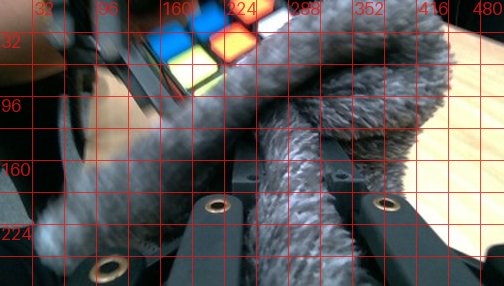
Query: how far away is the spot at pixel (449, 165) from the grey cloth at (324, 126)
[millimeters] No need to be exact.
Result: ~240 mm
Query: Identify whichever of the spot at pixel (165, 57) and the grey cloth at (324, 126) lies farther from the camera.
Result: the spot at pixel (165, 57)
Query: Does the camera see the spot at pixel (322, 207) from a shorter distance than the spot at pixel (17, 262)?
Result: yes
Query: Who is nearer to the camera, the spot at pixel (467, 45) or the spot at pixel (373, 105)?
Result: the spot at pixel (373, 105)
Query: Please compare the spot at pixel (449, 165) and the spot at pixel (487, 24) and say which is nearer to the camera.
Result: the spot at pixel (449, 165)
